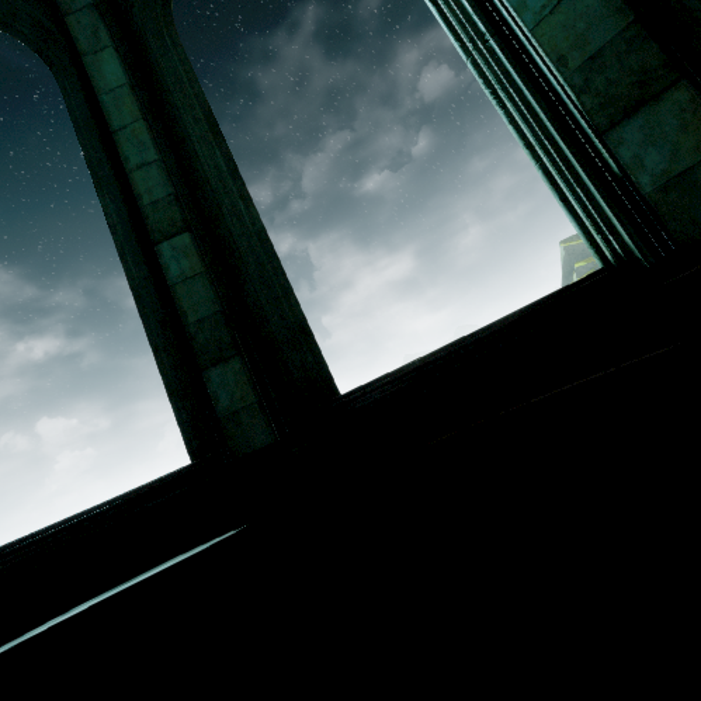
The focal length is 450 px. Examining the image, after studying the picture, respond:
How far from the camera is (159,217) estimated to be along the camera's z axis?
372cm

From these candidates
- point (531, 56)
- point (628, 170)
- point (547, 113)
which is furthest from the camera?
point (547, 113)

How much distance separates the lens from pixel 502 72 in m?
3.15

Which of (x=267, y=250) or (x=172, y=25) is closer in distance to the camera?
(x=267, y=250)

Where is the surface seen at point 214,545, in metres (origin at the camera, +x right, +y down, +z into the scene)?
(-0.81, 1.11, 2.64)

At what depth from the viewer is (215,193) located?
4.01 meters

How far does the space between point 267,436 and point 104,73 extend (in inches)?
148

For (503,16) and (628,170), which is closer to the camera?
(628,170)

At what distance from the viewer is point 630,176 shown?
254 cm

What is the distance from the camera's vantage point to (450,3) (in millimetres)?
3276

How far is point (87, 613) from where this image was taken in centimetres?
239

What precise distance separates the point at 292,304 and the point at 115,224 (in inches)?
74.9

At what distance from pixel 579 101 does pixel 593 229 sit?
2.73ft

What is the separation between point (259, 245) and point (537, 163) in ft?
7.65

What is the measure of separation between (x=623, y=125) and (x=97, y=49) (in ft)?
14.8

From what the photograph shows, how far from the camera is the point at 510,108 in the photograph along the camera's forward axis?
3.21 metres

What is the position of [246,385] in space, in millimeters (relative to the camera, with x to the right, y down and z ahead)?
(-843, 255, 3520)

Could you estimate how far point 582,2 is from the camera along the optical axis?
96.1 inches

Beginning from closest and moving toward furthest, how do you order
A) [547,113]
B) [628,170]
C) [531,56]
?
[628,170], [531,56], [547,113]

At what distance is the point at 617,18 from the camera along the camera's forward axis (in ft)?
7.77

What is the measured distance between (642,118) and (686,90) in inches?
7.7

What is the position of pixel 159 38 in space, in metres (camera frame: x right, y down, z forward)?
(-2.04, -3.32, 4.31)

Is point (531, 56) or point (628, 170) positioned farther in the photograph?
point (531, 56)
